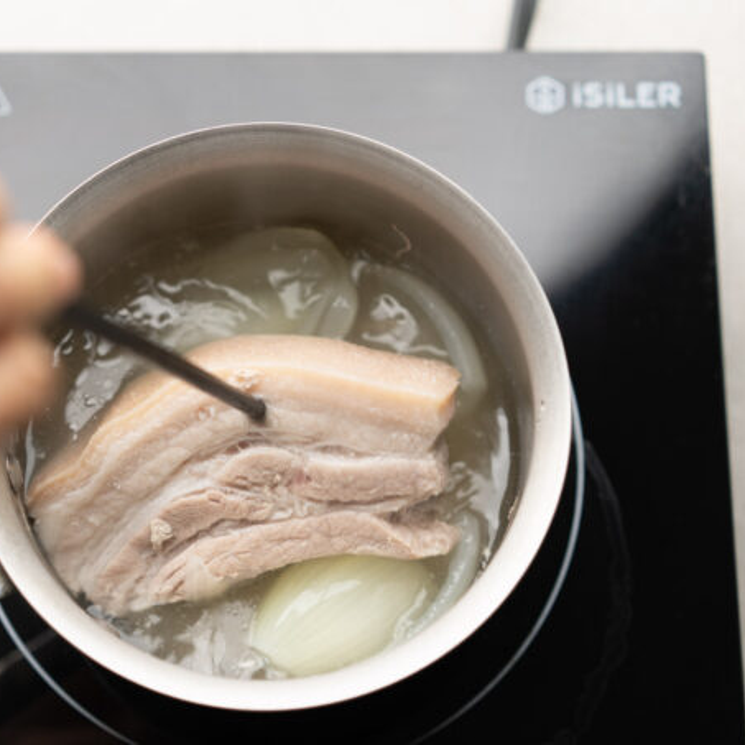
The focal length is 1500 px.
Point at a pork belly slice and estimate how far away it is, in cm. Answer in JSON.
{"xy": [247, 471], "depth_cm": 50.0}
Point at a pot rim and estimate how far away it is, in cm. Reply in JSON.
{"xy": [439, 630], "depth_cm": 43.0}
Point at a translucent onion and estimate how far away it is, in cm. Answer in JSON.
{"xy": [337, 610], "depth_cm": 50.0}
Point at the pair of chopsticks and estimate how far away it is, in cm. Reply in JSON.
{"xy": [115, 333], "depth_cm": 39.1}
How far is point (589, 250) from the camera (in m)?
0.550
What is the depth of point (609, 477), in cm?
53.4
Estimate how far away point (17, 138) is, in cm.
55.7
